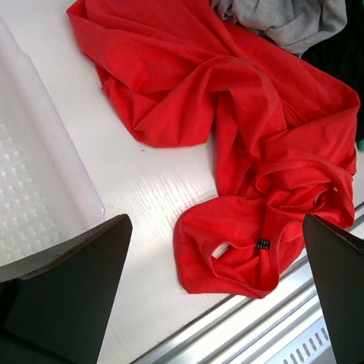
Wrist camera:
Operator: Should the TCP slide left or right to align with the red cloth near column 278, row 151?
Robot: right
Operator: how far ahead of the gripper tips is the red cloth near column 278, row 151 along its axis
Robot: 16.7 centimeters
